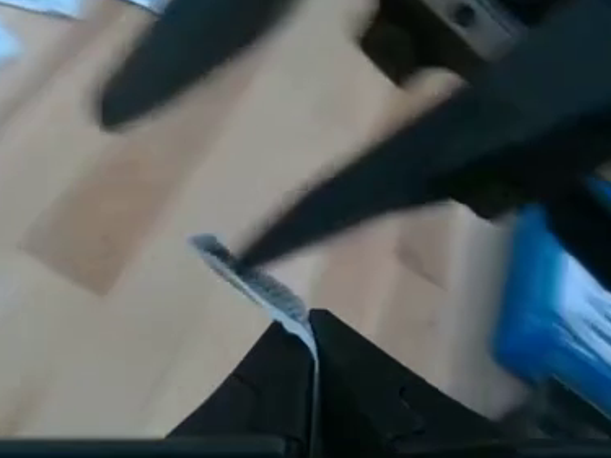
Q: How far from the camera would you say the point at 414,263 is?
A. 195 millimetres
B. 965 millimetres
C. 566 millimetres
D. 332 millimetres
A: D. 332 millimetres
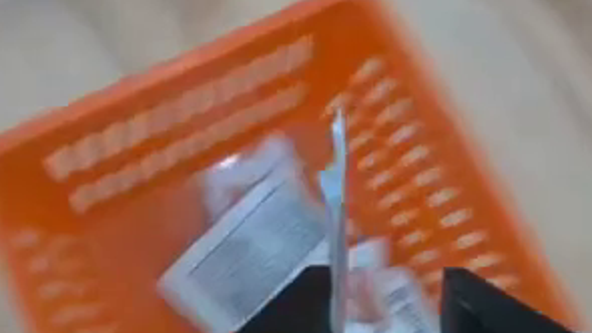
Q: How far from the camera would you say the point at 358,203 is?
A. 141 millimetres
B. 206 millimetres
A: B. 206 millimetres
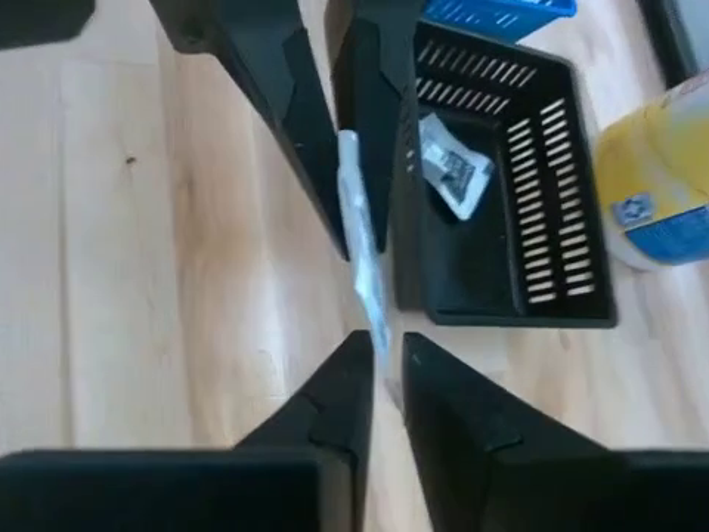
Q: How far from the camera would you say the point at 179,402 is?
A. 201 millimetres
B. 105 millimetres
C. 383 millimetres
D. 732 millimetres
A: A. 201 millimetres
